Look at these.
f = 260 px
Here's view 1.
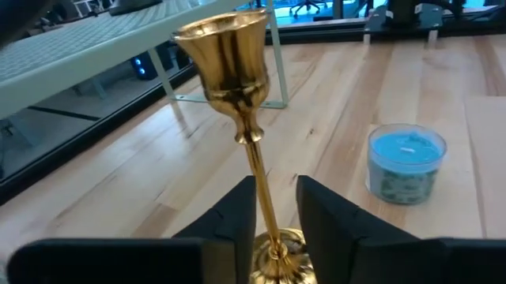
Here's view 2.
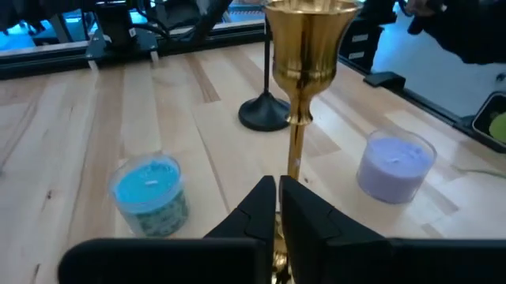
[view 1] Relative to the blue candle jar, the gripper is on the left.
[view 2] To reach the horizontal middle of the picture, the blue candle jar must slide right.
